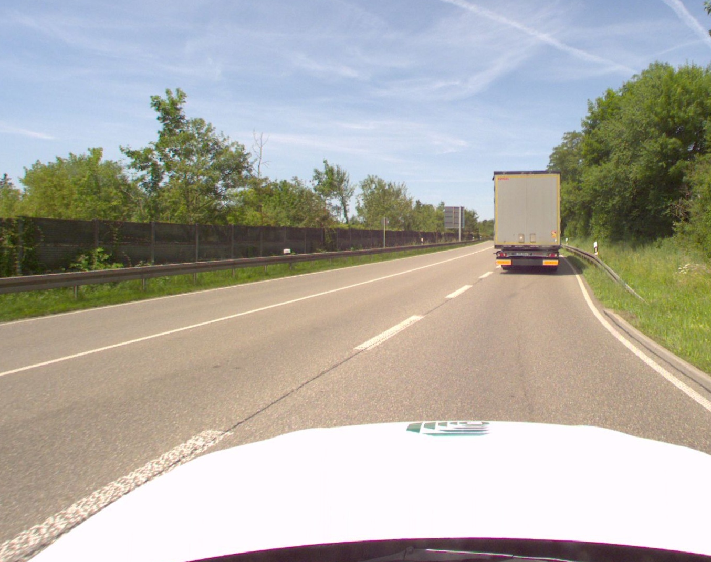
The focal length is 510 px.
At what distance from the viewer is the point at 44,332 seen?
9677 mm

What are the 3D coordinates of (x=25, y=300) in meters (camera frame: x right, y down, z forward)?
(-6.93, 0.34, 12.47)

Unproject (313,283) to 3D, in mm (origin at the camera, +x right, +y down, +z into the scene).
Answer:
(-1272, 58, 17624)

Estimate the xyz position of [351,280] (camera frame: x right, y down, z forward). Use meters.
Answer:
(-0.04, -0.06, 18.61)

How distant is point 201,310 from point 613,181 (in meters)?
25.2

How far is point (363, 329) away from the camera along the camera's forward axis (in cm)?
854

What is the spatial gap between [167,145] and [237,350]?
23867mm

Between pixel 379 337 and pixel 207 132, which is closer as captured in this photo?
pixel 379 337

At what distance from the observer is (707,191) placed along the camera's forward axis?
1863cm

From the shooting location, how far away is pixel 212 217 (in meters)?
21.5

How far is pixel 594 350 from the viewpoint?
648 cm

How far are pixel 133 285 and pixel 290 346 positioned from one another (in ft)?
28.6

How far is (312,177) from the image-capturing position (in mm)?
47574

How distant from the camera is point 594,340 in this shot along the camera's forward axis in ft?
23.7

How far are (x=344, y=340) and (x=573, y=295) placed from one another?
739 centimetres

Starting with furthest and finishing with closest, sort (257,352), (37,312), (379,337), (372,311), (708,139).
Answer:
(708,139), (37,312), (372,311), (379,337), (257,352)

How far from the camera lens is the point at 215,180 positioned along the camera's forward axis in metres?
21.6

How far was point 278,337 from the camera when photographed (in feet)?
27.0

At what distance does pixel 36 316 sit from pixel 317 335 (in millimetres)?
6716

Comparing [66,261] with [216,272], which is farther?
[216,272]

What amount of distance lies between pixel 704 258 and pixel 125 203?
1003 inches

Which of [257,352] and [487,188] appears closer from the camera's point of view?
[257,352]

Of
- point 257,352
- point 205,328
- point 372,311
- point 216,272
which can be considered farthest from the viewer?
point 216,272
